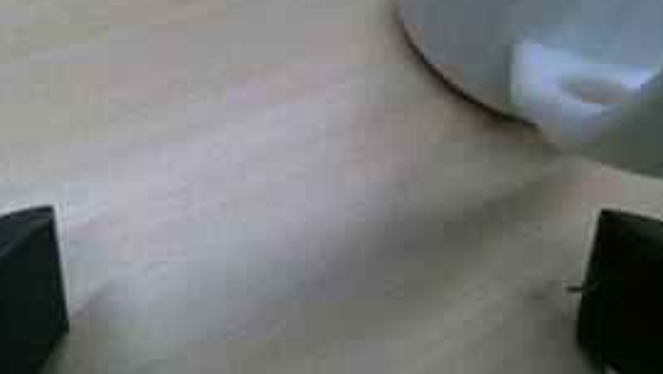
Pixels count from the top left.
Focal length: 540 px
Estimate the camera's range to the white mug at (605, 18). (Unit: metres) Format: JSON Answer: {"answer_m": 0.094}
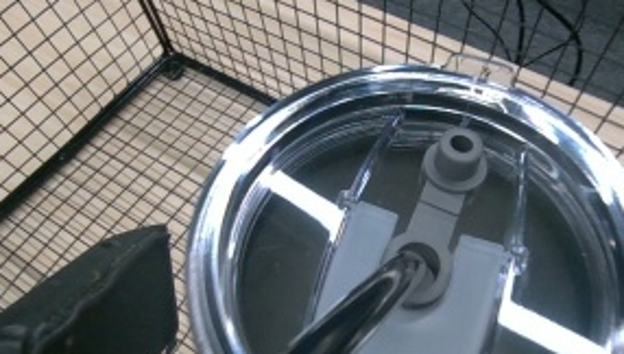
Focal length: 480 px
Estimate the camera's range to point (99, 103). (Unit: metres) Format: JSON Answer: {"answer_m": 0.345}
